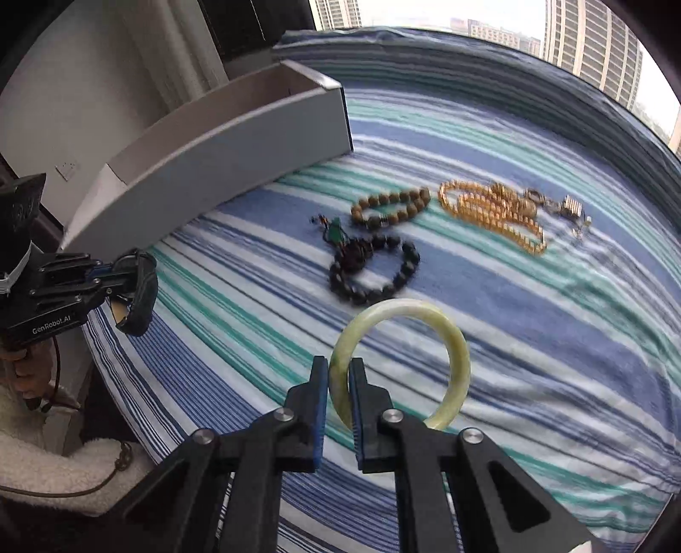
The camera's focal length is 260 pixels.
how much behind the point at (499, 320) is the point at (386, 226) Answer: 6.0 cm
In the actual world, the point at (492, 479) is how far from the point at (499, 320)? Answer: 16.7 cm
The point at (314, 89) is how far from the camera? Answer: 26.2 cm
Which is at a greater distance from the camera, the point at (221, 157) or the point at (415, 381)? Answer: the point at (221, 157)
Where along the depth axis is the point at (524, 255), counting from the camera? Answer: 20.6 cm
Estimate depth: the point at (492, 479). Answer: 4.8 cm
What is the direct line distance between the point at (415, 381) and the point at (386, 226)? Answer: 14.6 cm
